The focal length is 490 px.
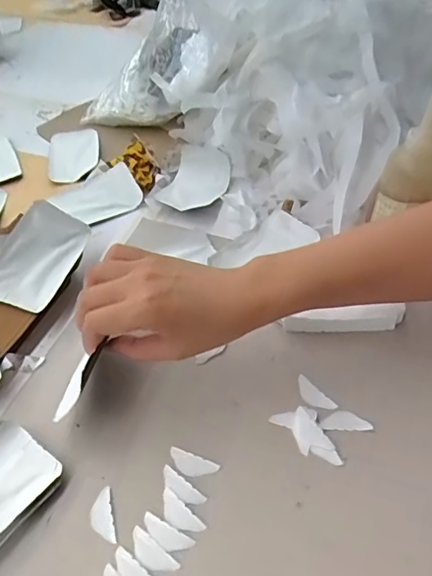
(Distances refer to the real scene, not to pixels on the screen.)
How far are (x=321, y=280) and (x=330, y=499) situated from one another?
15.8 cm

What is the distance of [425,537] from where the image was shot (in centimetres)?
32.6

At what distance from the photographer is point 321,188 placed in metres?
0.548

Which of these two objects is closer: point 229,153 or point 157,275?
point 157,275

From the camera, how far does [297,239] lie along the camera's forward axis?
0.540 m

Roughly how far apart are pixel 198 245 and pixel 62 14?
78.1 cm

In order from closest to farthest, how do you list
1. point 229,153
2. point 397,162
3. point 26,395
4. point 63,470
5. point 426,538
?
point 426,538 → point 63,470 → point 26,395 → point 397,162 → point 229,153

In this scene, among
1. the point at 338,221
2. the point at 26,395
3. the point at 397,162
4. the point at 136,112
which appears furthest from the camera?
the point at 136,112

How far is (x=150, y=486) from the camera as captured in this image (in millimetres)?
364

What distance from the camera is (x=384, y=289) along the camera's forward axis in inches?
15.05

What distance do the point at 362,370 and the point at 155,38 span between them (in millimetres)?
512

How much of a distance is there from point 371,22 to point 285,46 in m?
0.100

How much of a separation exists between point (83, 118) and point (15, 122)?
103mm

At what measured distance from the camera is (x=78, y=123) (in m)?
0.728

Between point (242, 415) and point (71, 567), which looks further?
point (242, 415)

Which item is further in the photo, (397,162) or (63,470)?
(397,162)

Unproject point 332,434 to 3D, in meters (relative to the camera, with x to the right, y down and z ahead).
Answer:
(0.092, 0.116, 0.382)

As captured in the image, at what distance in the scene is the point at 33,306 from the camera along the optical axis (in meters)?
0.460

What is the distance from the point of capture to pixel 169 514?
0.348m

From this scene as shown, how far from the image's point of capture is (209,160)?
594 millimetres

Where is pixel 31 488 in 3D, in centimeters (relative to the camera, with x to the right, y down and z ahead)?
(-13.5, 14.8, 35.4)

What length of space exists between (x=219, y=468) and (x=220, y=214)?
11.18 inches

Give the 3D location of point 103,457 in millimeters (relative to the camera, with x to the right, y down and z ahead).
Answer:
(-89, 133, 380)
